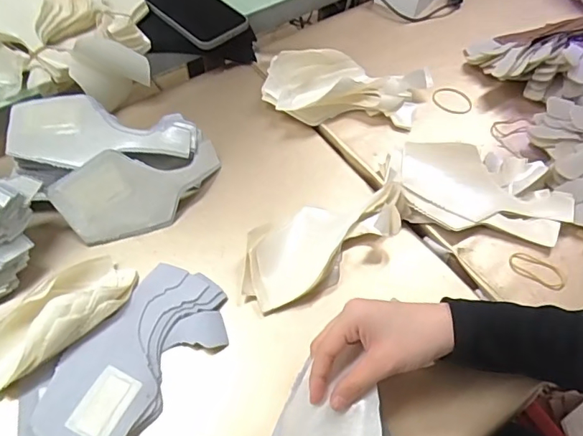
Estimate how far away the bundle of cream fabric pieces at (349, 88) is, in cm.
61.3
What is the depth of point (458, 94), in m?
0.639
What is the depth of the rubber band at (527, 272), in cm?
50.2
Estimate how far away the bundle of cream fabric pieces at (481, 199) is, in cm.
54.4
